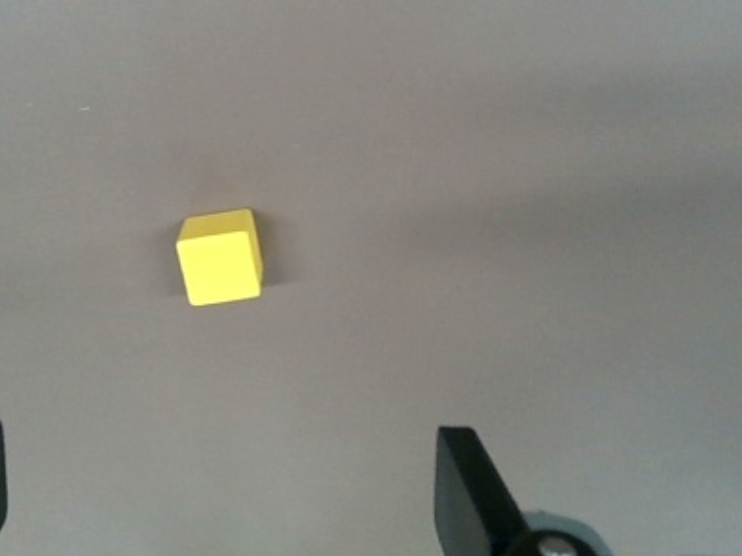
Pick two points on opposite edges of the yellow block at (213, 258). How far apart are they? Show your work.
Actual size ~ 5.2 cm
Edge pixels: (181, 263), (258, 252)
Size in pixels = sqrt((258 - 181)**2 + (263 - 252)**2) = 78 px
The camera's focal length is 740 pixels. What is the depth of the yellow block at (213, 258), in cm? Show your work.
Distance from the camera = focal length * actual size / size in pixels = 740 * 5.2 / 78 = 49.3 cm
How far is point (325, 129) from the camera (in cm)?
52.1
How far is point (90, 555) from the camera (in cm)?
64.0
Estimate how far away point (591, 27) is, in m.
0.49
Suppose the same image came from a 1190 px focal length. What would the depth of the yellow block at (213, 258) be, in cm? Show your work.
Distance from the camera = focal length * actual size / size in pixels = 1190 * 5.2 / 78 = 79.3 cm
